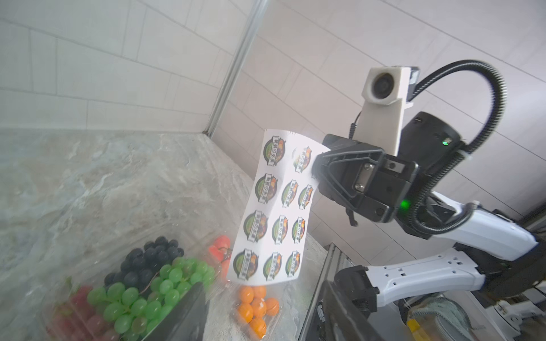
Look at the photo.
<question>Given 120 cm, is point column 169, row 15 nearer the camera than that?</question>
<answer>Yes.</answer>
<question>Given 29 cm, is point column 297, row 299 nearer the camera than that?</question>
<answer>No.</answer>
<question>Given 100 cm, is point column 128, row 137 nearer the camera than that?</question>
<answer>Yes.</answer>
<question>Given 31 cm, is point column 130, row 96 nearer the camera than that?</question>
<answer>No.</answer>
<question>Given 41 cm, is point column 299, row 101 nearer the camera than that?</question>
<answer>No.</answer>
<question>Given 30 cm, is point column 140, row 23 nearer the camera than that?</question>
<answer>No.</answer>
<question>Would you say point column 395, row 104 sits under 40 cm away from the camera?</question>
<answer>Yes.</answer>
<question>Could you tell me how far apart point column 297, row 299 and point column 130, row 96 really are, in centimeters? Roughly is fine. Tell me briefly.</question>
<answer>Looks like 69 cm.</answer>
